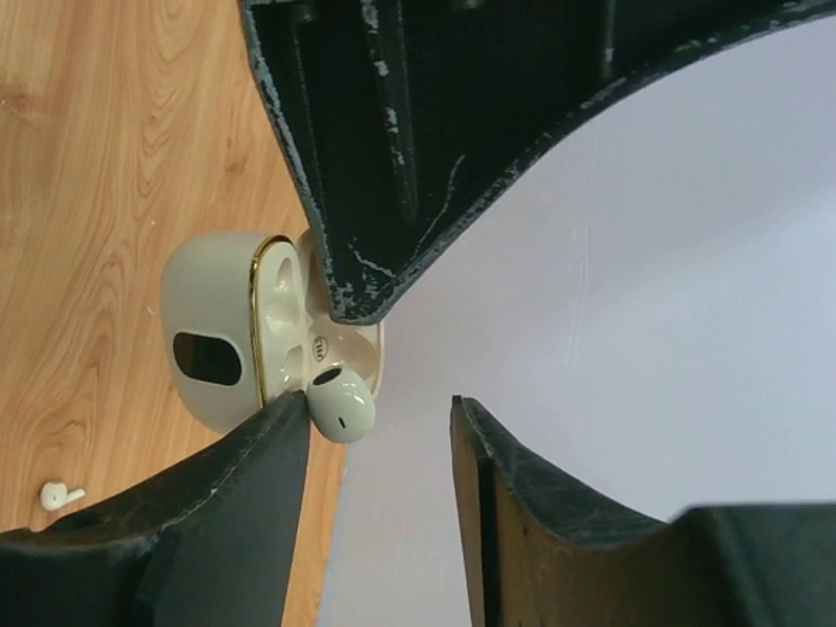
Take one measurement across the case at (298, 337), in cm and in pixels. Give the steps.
True size ≈ 5.4 cm
Edge pixels: (164, 333), (382, 340)
Size in pixels = √((382 - 164)² + (340 - 333)²) = 218 px
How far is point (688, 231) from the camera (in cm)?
56.8
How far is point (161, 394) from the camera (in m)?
0.47
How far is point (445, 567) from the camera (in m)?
0.62
